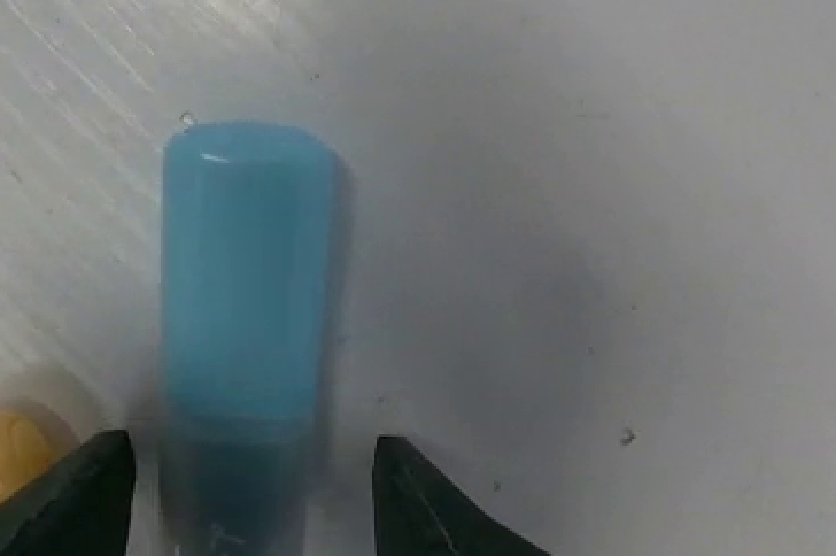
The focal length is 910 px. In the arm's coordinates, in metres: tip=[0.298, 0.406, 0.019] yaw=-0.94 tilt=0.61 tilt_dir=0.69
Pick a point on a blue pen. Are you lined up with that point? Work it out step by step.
Blue pen: pixel (246, 187)
Spot straight below the gripper: (249, 456)
Offset right in the image ≈ 0.001 m
Offset up in the image ≈ 0.045 m
Image right, in the arm's axes = (cos(yaw), sin(yaw)) = (cos(-0.94), sin(-0.94)) = (0.590, -0.808)
Image up, in the arm's axes = (-sin(yaw), cos(yaw)) = (0.808, 0.590)
Move = offset right * image right + offset up * image up = 0.001 * (0.590, -0.808) + 0.045 * (0.808, 0.590) = (0.037, 0.026) m
Goal = tip + move = (0.298, 0.406) + (0.037, 0.026) = (0.335, 0.432) m
Distance to move = sqrt(0.037^2 + 0.026^2) = 0.045 m
Lined up (within 0.02 m)? 0.045 >= 0.02, so no
